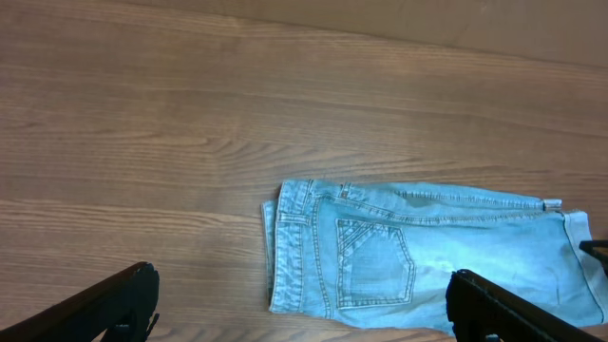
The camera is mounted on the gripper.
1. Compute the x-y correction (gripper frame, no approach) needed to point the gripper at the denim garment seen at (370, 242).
10.2 cm to the right, 23.8 cm down
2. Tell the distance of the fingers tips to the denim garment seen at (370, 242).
40.6 cm
